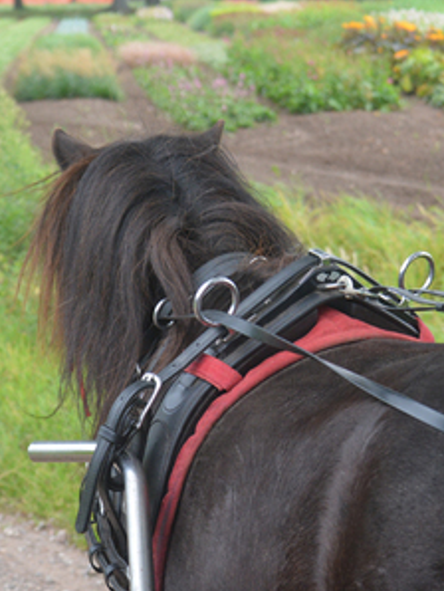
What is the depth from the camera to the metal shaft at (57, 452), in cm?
208.6
